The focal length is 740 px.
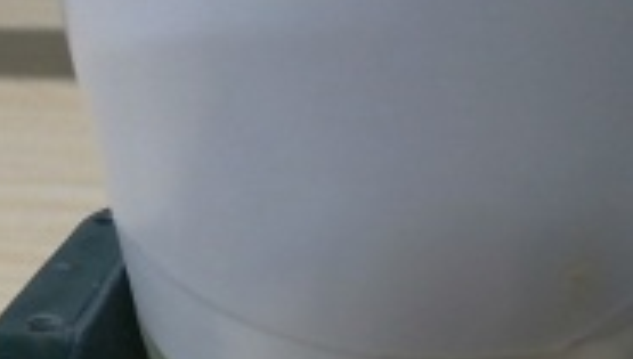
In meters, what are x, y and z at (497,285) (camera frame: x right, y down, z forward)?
(0.013, 0.008, 0.052)

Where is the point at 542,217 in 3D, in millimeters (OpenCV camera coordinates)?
(15, 3, 49)

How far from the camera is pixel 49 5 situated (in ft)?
1.104

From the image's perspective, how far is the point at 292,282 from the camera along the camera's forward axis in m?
0.055

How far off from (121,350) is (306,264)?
0.036m

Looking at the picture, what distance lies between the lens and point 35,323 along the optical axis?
72 millimetres

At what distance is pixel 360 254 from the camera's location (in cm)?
5.2

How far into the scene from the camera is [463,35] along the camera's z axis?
0.136 ft

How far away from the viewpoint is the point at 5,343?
70mm

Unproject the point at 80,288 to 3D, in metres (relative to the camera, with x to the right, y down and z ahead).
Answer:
(-0.025, 0.012, 0.078)

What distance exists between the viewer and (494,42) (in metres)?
0.042

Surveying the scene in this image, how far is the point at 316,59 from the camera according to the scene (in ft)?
0.144

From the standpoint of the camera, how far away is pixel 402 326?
5.5 cm

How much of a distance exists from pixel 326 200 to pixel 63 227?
0.593 ft

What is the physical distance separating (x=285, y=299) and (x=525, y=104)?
0.023 metres
